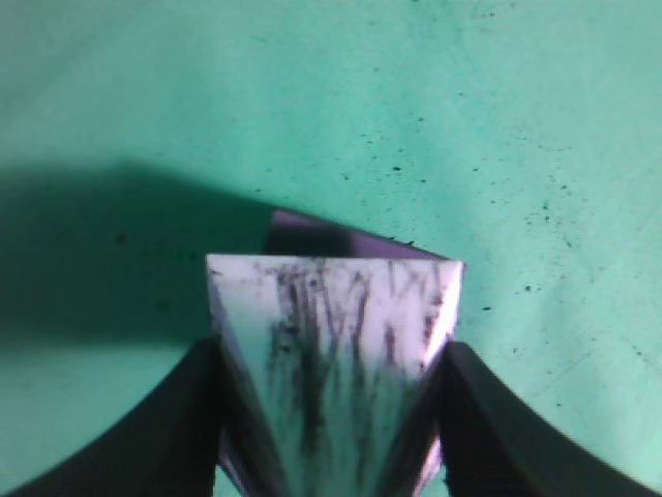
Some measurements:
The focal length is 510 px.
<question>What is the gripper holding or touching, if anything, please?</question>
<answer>A pale object with dark streaks</answer>
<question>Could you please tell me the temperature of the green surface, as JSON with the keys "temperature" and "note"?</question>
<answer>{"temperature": null, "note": "The photo can't show the surface's temperature."}</answer>
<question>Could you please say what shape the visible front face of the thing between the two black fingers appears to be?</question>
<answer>Roughly a trapezoid, narrowing downwards</answer>
<question>Tell me how far into the scene the spot located at <331, 312> sits, measured from the camera. Round it. Reply in plain English.</question>
<answer>Around 11 centimetres.</answer>
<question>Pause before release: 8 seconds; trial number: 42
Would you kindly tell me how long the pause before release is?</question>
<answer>8 seconds</answer>
